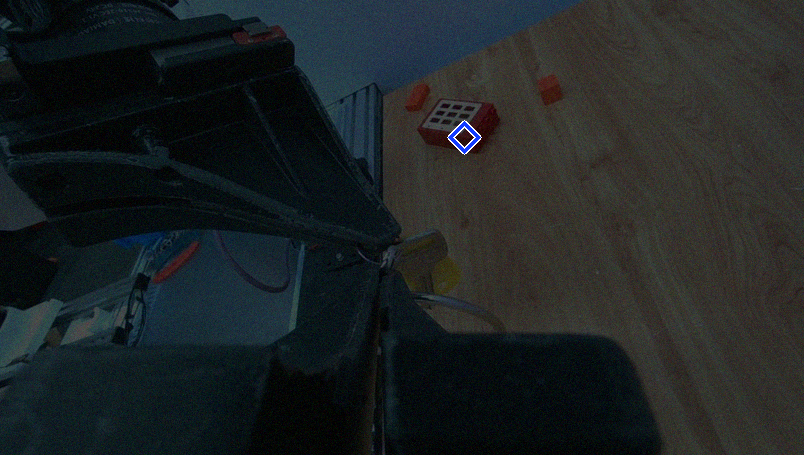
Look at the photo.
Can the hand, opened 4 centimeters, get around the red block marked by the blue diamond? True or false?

false

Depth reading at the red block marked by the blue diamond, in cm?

54

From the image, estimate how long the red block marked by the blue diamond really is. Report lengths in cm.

10

